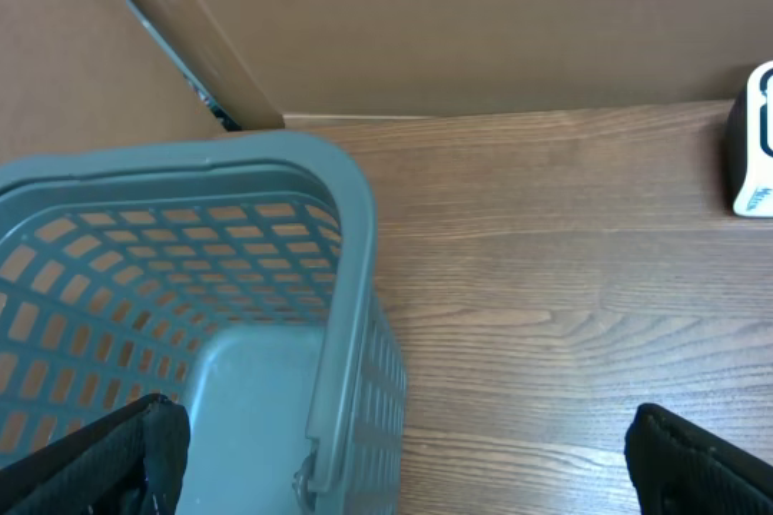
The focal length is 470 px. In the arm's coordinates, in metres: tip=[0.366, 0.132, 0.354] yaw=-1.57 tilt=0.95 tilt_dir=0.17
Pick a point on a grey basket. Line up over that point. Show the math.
Grey basket: at (158, 271)
Spot straight below the gripper: (492, 478)
Error right in the picture: about -0.254 m
Error up in the picture: about 0.152 m
Picture right, in the arm's axes = (cos(yaw), sin(yaw)) = (cos(-1.57), sin(-1.57)) = (0.001, -1.000)
Picture up, in the arm's axes = (-sin(yaw), cos(yaw)) = (1.000, 0.001)
Move = error right * picture right + error up * picture up = -0.254 * (0.001, -1.000) + 0.152 * (1.000, 0.001) = (0.152, 0.254) m
Goal = tip + move = (0.366, 0.132) + (0.152, 0.254) = (0.518, 0.386) m
Distance to move = sqrt(0.152^2 + 0.254^2) = 0.296 m
Lined up to begin with (within 0.02 m)? 0.296 >= 0.02, so no
